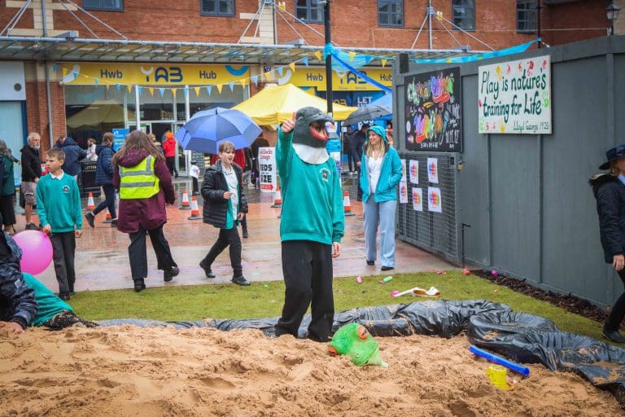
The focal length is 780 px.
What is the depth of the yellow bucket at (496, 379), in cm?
560.9
